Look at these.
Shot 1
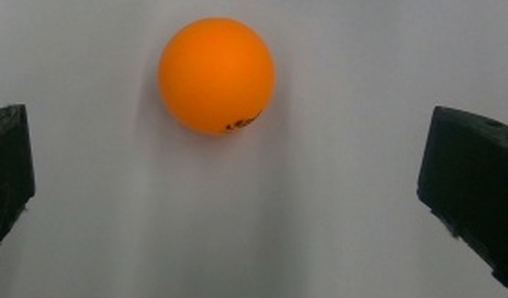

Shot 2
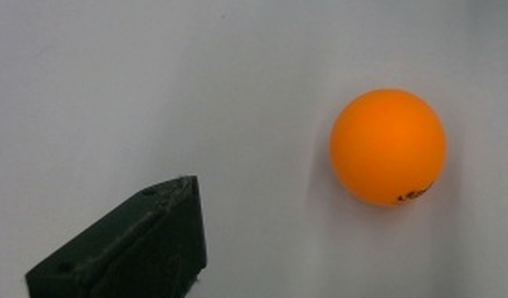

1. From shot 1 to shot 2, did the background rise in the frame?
no
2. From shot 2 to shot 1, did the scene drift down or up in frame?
up
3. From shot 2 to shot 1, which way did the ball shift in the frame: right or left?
left
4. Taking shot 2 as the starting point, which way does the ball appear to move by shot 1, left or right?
left
